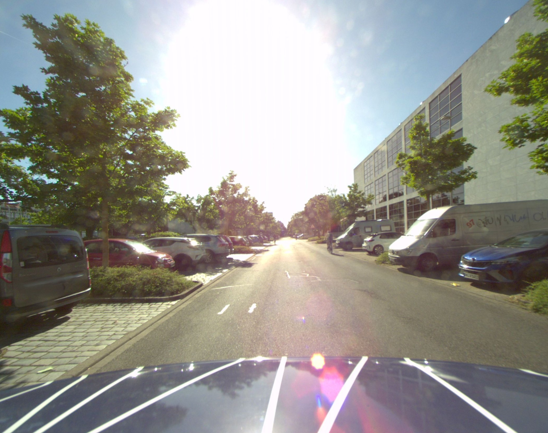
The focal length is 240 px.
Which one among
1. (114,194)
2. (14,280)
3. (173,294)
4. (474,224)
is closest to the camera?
(14,280)

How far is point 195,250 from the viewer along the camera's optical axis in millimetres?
10961

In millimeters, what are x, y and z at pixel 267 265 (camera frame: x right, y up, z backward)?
(-319, -2653, -12513)

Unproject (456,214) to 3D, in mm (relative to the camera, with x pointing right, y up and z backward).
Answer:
(6621, 65, -8404)

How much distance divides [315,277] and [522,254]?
17.9 ft

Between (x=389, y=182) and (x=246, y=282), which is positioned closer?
(x=246, y=282)

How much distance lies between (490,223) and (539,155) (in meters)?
3.97

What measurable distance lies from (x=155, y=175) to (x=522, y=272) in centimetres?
983

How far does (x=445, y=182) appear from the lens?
36.7 feet

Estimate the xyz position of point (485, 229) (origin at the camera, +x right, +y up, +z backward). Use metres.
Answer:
(7.61, -0.47, -8.22)

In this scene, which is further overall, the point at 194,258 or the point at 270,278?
the point at 194,258

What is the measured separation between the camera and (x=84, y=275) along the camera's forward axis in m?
5.28

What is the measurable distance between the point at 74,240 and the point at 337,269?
27.4 ft

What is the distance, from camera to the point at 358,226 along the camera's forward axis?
20.3 meters

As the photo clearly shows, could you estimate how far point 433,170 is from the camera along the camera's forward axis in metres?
10.9

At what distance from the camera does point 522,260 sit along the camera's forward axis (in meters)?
5.15

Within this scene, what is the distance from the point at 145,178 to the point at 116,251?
13.6 ft

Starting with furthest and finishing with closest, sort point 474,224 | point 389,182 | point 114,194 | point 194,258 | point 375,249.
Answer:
point 389,182 > point 375,249 > point 194,258 > point 474,224 > point 114,194

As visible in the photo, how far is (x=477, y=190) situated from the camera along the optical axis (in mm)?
18738

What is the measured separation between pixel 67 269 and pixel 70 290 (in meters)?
0.42

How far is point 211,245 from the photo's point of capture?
1331 cm

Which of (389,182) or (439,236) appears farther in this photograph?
(389,182)

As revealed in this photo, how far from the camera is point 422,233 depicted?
8760 mm
